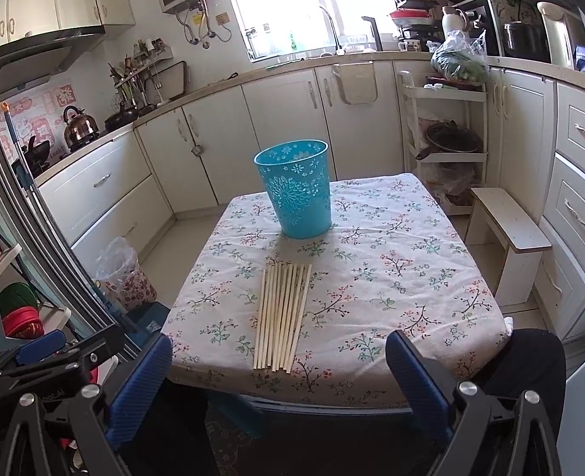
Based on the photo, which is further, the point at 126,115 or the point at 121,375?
the point at 126,115

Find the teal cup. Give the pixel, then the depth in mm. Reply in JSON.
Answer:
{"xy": [295, 187], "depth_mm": 431}

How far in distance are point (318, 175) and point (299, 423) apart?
0.608 meters

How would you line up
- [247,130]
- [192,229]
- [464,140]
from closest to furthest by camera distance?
[464,140] → [247,130] → [192,229]

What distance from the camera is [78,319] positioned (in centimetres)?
51.1

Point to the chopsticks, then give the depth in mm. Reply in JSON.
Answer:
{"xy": [282, 315], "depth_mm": 355}

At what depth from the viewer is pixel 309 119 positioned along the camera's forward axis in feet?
3.987

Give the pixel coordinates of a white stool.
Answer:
(510, 240)

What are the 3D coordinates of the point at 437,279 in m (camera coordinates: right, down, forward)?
(0.213, 0.056, 0.339)

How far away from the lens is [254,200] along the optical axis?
2.232ft

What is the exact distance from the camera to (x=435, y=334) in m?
0.267

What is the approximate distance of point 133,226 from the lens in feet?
4.349

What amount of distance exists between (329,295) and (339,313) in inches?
1.50

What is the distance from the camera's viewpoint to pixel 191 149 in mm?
1392

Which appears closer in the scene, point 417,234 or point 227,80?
point 417,234

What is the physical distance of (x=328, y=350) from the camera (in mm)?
293

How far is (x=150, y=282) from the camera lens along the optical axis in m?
1.229

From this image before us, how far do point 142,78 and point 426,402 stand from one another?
226.7 centimetres

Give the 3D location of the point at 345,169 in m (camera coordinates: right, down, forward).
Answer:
(0.280, -0.365, 1.346)

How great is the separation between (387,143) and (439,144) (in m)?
0.289
